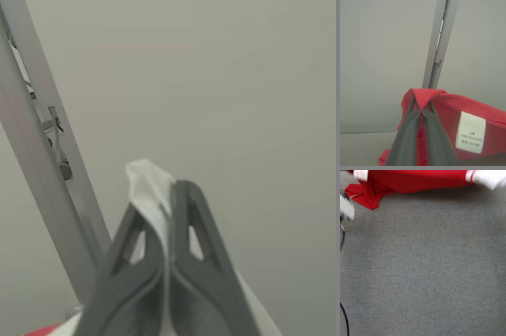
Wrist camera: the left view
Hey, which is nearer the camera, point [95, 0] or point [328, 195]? point [95, 0]
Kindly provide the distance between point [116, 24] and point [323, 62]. approximately 0.160 metres
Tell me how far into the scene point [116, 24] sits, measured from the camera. approximately 0.377 metres
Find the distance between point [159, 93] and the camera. approximately 0.404 metres
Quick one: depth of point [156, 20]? approximately 0.372 metres
